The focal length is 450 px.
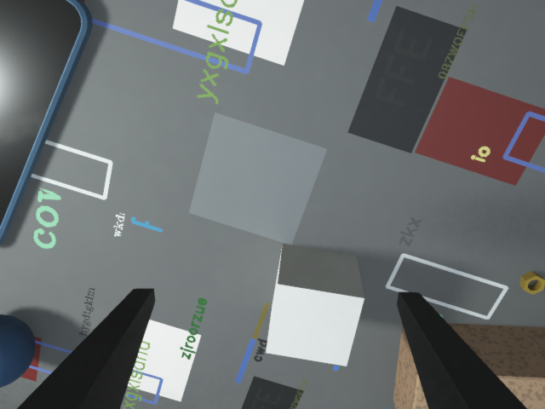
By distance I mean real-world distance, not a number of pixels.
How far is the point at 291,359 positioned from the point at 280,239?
7.8 cm

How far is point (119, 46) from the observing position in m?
0.202

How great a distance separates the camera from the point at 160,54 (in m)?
0.201

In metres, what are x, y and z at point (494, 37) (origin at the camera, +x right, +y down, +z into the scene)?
(0.093, -0.070, 0.188)

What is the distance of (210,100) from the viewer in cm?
20.8

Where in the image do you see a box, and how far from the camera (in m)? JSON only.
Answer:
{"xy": [500, 354], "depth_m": 0.220}

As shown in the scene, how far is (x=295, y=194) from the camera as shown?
0.222 metres

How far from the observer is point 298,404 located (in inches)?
10.81

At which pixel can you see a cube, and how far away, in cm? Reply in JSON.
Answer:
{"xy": [315, 305], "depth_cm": 20.0}

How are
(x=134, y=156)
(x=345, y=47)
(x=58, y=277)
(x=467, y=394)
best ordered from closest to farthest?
(x=467, y=394) → (x=345, y=47) → (x=134, y=156) → (x=58, y=277)

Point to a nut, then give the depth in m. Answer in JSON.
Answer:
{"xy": [536, 285], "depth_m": 0.228}

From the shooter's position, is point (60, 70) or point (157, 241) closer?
point (60, 70)

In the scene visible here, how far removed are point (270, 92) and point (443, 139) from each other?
0.082 meters

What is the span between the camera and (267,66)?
200 mm

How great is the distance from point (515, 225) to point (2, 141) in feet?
0.824

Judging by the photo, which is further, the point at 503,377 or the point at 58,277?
the point at 58,277

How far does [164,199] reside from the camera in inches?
9.01

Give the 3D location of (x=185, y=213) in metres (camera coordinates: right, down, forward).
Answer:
(-0.045, 0.005, 0.231)

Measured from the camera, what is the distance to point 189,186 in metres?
0.225

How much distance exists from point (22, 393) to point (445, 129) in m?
0.299
